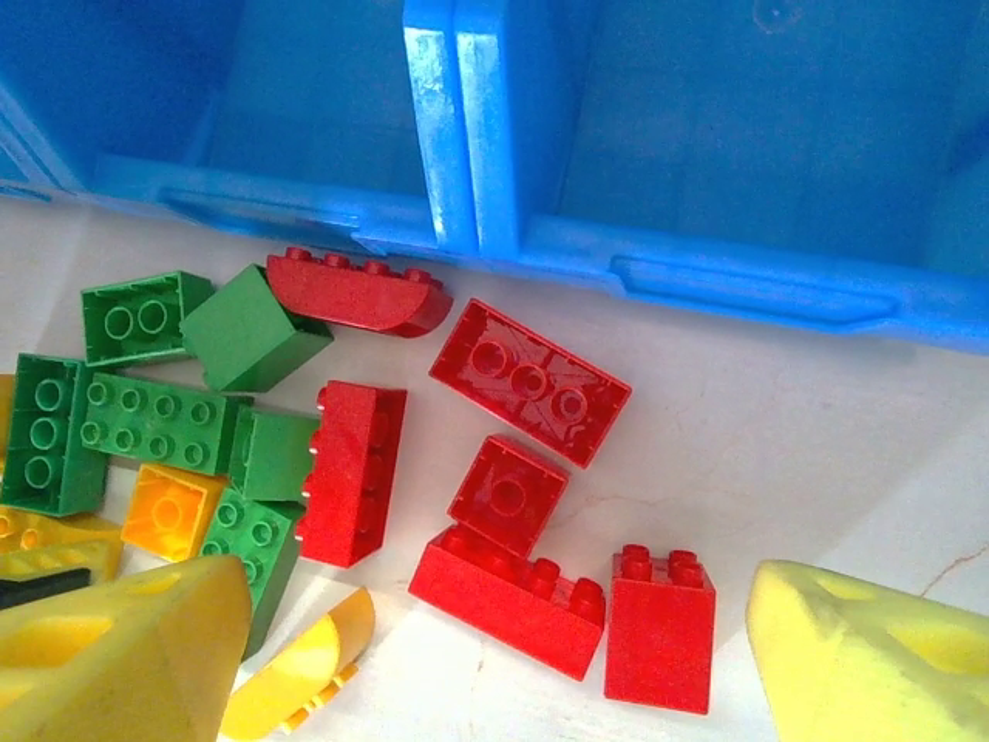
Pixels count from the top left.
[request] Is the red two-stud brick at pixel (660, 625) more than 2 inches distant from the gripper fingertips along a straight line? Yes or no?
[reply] yes
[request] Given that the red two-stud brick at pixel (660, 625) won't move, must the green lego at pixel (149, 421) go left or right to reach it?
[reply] right
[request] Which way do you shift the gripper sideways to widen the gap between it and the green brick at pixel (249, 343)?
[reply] right
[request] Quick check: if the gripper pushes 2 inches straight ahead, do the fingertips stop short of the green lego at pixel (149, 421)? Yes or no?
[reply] yes
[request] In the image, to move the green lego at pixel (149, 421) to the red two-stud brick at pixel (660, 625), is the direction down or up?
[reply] down
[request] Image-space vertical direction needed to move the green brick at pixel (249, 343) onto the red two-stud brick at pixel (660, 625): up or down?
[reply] down
